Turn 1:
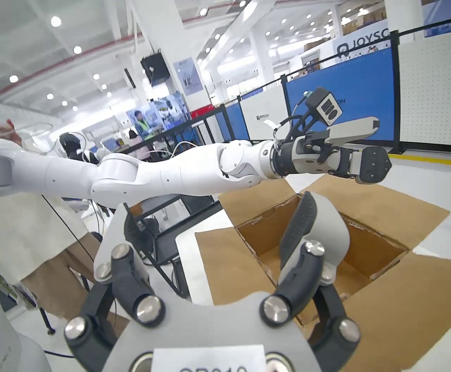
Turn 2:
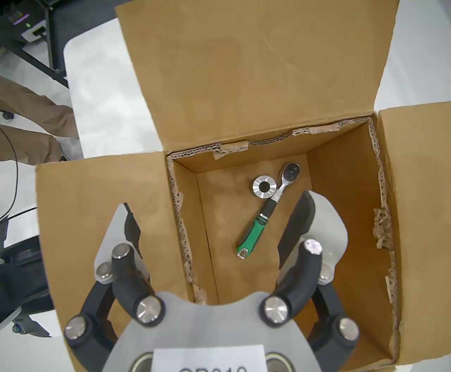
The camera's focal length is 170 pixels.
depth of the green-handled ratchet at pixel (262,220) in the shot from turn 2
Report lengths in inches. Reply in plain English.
It's about 12.6 inches away.

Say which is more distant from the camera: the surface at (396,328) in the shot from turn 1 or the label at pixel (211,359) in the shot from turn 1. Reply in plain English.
The surface at (396,328) in the shot from turn 1.

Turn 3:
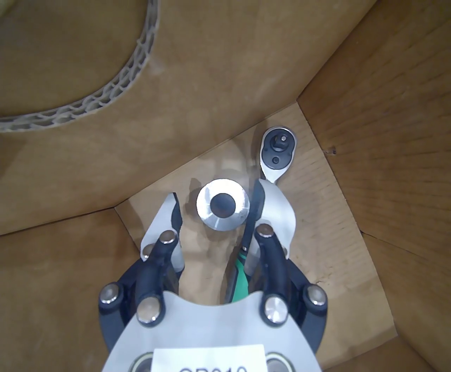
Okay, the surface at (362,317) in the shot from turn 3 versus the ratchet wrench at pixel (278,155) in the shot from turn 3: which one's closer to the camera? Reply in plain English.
That's the ratchet wrench at pixel (278,155) in the shot from turn 3.

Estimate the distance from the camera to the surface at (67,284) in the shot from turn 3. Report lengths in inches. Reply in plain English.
That's 4.9 inches.

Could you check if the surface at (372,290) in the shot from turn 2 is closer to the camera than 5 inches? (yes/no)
no

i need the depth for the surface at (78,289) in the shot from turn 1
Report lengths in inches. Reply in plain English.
Approximately 28.2 inches.

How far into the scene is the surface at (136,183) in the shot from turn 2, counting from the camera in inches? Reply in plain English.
I'd say 7.3 inches.

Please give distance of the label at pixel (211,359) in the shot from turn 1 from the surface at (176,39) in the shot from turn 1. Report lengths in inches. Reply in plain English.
They're about 176.6 inches apart.

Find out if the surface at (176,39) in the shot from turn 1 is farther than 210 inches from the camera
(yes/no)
no

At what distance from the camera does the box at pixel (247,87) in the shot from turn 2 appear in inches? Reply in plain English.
Maybe 6.2 inches.

